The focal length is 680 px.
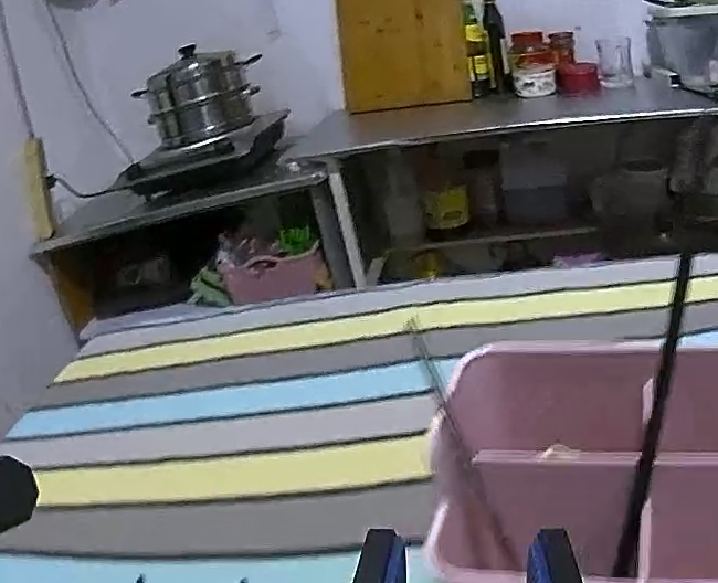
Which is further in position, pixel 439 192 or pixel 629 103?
pixel 439 192

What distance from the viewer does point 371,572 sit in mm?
102

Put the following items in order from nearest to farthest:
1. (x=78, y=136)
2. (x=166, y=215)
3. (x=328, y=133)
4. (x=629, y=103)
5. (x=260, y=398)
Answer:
(x=260, y=398)
(x=629, y=103)
(x=166, y=215)
(x=328, y=133)
(x=78, y=136)

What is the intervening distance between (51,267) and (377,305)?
1.17 m

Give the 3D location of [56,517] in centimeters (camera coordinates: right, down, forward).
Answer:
(-24.7, 16.9, 48.3)

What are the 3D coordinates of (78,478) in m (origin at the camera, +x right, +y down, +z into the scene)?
(-0.242, 0.149, 0.528)

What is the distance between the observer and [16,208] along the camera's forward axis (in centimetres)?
146.1

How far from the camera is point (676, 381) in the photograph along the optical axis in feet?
0.82

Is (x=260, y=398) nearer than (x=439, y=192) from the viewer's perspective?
Yes

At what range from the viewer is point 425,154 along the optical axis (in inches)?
64.18

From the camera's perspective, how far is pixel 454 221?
5.511 ft

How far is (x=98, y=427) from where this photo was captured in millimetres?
597

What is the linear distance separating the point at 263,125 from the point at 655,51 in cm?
95.9

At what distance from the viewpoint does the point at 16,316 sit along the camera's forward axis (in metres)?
1.45

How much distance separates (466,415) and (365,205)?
1.33 m

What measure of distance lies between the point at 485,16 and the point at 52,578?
1.53 meters

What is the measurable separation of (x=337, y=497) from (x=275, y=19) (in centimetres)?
154.8

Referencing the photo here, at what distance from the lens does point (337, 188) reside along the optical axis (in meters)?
1.38

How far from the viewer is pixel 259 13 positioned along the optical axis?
1699mm

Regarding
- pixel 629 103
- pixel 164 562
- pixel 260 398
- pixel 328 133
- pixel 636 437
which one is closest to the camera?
pixel 636 437

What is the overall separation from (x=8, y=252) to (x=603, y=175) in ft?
4.71

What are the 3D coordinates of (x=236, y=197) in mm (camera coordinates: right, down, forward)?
(-251, -195, 1370)

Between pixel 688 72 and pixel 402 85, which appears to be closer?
pixel 688 72
